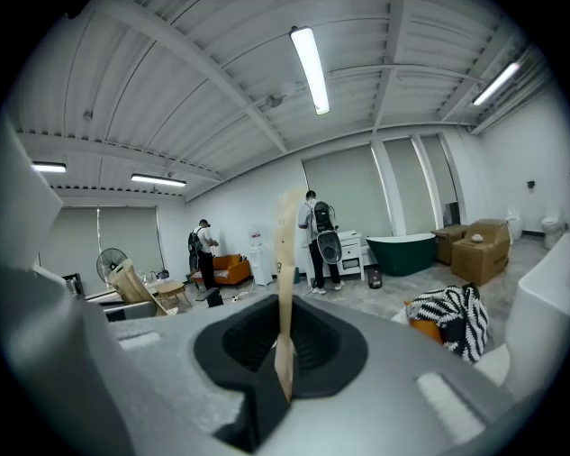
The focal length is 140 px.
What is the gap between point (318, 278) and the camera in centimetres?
205.7

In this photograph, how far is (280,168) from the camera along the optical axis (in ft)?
10.04

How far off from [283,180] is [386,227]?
2.48 meters

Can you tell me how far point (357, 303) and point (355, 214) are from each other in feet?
5.82

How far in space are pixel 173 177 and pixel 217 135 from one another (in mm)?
1845

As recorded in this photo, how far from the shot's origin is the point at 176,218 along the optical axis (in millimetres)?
3808

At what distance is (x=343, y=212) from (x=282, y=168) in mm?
1713

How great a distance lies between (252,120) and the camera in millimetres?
1851

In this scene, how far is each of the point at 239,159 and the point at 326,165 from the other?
2.02 m

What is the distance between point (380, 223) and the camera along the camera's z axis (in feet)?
8.11

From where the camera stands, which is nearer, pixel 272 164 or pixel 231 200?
pixel 272 164

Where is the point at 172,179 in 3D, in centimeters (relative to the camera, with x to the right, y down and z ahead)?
(-237.0, -101.8, 230.1)

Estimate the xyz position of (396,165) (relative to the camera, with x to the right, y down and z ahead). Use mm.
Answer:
(2345, -1318, 2240)

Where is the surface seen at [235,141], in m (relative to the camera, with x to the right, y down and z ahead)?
(-0.945, -1.663, 2.264)

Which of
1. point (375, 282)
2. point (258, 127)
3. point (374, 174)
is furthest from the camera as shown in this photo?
point (374, 174)

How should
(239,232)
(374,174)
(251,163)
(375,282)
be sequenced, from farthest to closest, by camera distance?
(239,232)
(251,163)
(374,174)
(375,282)

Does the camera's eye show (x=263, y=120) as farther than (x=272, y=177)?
No

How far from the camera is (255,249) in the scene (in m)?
2.88

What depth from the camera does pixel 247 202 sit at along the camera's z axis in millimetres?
3377

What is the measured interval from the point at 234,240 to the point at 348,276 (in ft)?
9.44

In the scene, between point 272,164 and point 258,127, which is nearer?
point 258,127

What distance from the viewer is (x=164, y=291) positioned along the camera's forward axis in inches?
72.95

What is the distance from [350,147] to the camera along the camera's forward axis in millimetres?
2563
